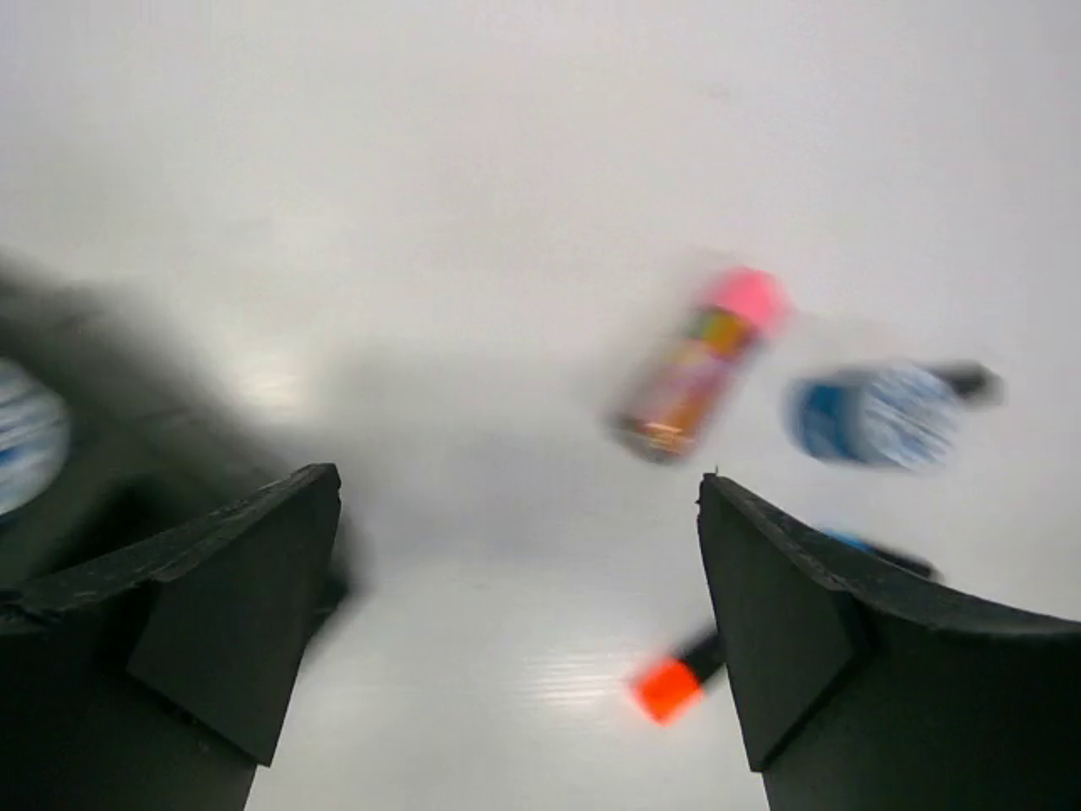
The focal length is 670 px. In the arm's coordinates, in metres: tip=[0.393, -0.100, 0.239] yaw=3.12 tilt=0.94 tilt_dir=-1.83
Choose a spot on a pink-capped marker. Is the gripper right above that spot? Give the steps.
Pink-capped marker: pixel (666, 414)
Going straight down, the gripper lands at: (407, 448)
Error right in the picture ~ 0.145 m
Error up in the picture ~ 0.020 m
Picture right, in the arm's axes = (cos(yaw), sin(yaw)) = (cos(3.12), sin(3.12)) = (-1.000, 0.022)
Picture up, in the arm's axes = (-sin(yaw), cos(yaw)) = (-0.022, -1.000)
Move = error right * picture right + error up * picture up = 0.145 * (-1.000, 0.022) + 0.020 * (-0.022, -1.000) = (-0.145, -0.017) m
Target = tip + move = (0.393, -0.100) + (-0.145, -0.017) = (0.248, -0.117) m
Distance to move = sqrt((-0.145)**2 + (-0.017)**2) = 0.146 m
Lined up (within 0.02 m)? 0.146 >= 0.02, so no
